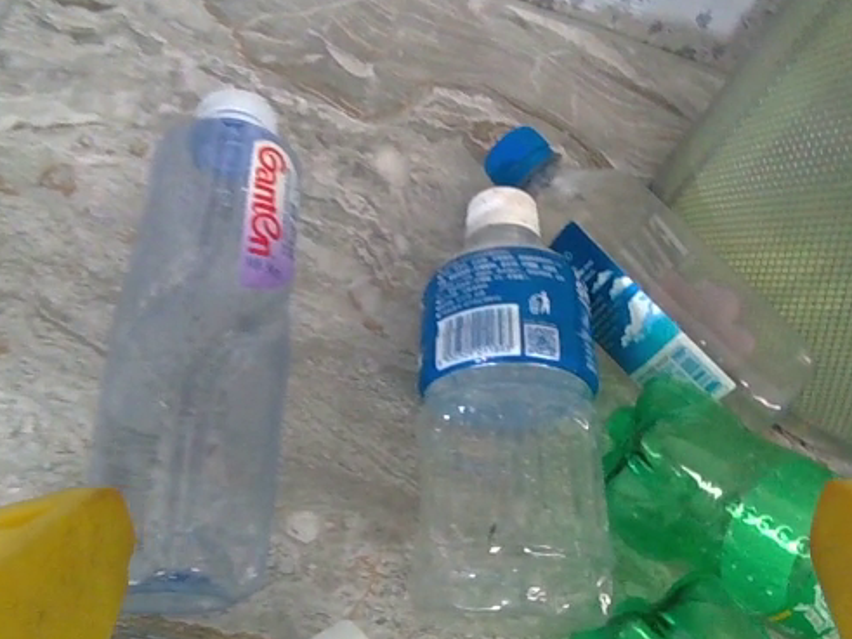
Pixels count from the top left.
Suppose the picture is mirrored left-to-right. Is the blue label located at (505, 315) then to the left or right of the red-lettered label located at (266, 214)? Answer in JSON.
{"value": "left"}

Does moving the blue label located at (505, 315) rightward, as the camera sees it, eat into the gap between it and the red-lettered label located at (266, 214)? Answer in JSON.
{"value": "no"}

